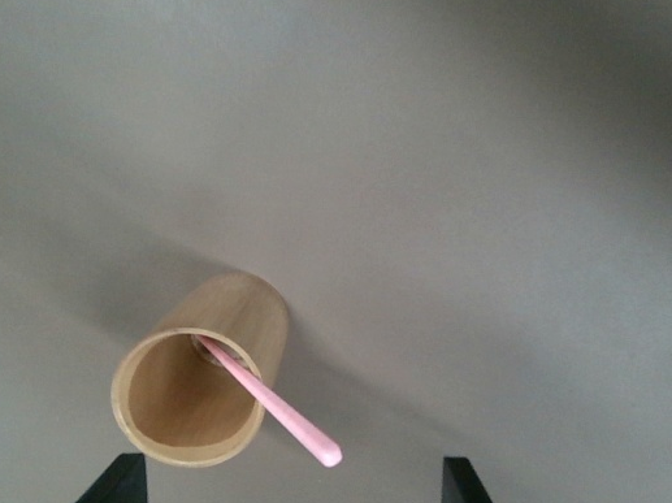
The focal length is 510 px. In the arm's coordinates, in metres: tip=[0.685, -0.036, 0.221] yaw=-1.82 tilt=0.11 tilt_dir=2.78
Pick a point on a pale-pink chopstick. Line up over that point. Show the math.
Pale-pink chopstick: pixel (312, 438)
Spot straight below the gripper: (303, 427)
Gap right in the image ≈ 0.004 m
Gap up in the image ≈ -0.002 m
Image right, in the arm's axes = (cos(yaw), sin(yaw)) = (cos(-1.82), sin(-1.82)) = (-0.247, -0.969)
Image up, in the arm's axes = (-sin(yaw), cos(yaw)) = (0.969, -0.247)
Move = gap right * image right + gap up * image up = 0.004 * (-0.247, -0.969) + (-0.002) * (0.969, -0.247) = (-0.003, -0.003) m
Target = tip + move = (0.685, -0.036) + (-0.003, -0.003) = (0.682, -0.039) m
Distance to move = sqrt((-0.003)^2 + (-0.003)^2) = 0.004 m
Lined up already (within 0.02 m)? 0.004 < 0.02, so yes
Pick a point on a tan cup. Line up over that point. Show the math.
Tan cup: pixel (180, 406)
Spot straight below the gripper: (303, 427)
Gap right in the image ≈ -0.085 m
Gap up in the image ≈ -0.048 m, after correcting for the viewing angle (in raw pixels, the point is above the landing spot)
Image right, in the arm's axes = (cos(yaw), sin(yaw)) = (cos(-1.82), sin(-1.82)) = (-0.247, -0.969)
Image up, in the arm's axes = (-sin(yaw), cos(yaw)) = (0.969, -0.247)
Move = gap right * image right + gap up * image up = -0.085 * (-0.247, -0.969) + (-0.048) * (0.969, -0.247) = (-0.026, 0.094) m
Target = tip + move = (0.685, -0.036) + (-0.026, 0.094) = (0.659, 0.058) m
Distance to move = sqrt((-0.026)^2 + 0.094^2) = 0.098 m
Lined up already (within 0.02 m)? 0.098 >= 0.02, so no
